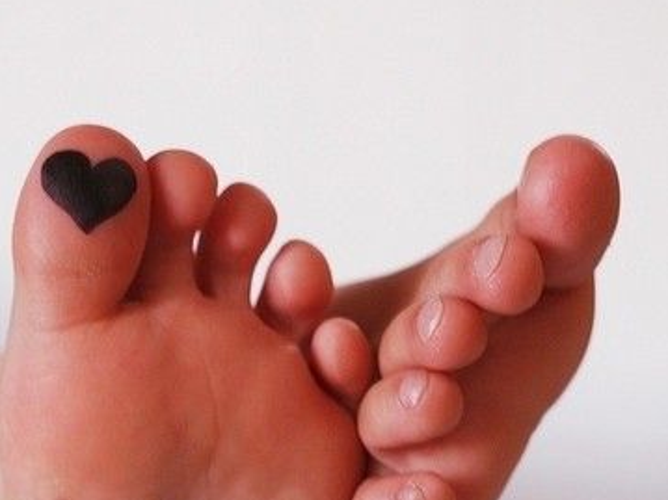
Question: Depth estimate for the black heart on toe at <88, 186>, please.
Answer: Around 66.3 centimeters

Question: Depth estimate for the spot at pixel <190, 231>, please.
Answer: Around 69.4 centimeters

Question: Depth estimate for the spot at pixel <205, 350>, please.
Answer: Around 69.5 centimeters

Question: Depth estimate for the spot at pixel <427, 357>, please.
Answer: Around 69.6 centimeters

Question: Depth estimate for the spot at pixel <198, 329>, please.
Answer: Around 69.4 centimeters

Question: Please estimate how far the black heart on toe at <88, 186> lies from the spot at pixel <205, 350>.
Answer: Around 5.2 centimeters

